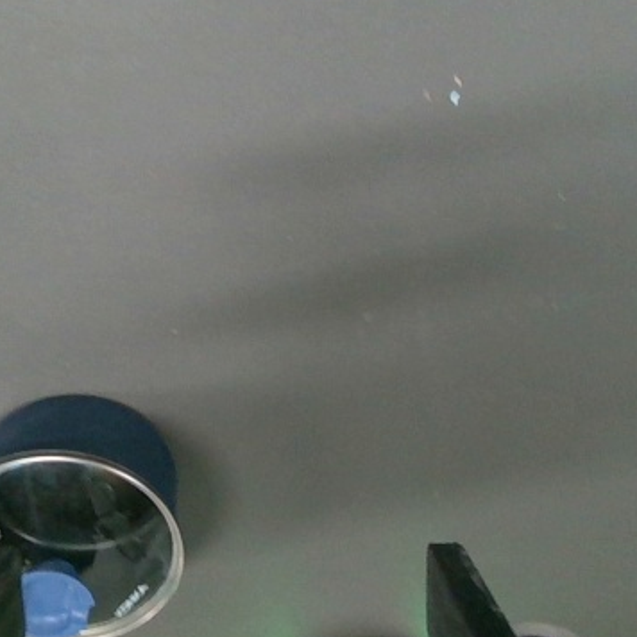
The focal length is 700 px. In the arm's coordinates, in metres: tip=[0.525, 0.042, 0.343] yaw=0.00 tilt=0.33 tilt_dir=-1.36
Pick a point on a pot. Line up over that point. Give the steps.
Pot: at (77, 501)
Where the gripper would land: (218, 220)
Error right in the picture ≈ -0.106 m
Error up in the picture ≈ -0.175 m
Picture right, in the arm's axes = (cos(yaw), sin(yaw)) = (cos(0.00), sin(0.00)) = (1.000, 0.000)
Picture up, in the arm's axes = (-sin(yaw), cos(yaw)) = (0.000, 1.000)
Move = error right * picture right + error up * picture up = -0.106 * (1.000, 0.000) + (-0.175) * (0.000, 1.000) = (-0.106, -0.175) m
Goal = tip + move = (0.525, 0.042) + (-0.106, -0.175) = (0.419, -0.133) m
Length of the move = sqrt((-0.106)^2 + (-0.175)^2) = 0.205 m
Lined up already (within 0.02 m)? 0.205 >= 0.02, so no
